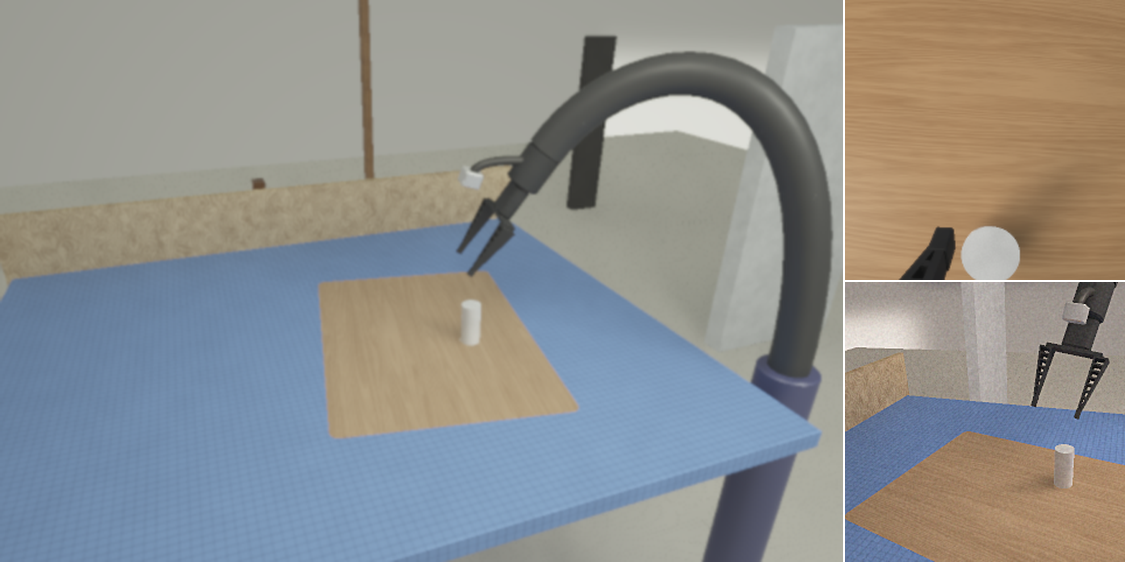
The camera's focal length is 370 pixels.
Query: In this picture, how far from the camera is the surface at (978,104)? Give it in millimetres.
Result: 290 millimetres or so.
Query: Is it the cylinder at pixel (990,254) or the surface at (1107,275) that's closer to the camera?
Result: The nearer one is the cylinder at pixel (990,254).
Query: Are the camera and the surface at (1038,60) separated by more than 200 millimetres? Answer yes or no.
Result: Yes.
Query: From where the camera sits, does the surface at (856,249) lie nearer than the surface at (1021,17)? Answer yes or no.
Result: Yes.
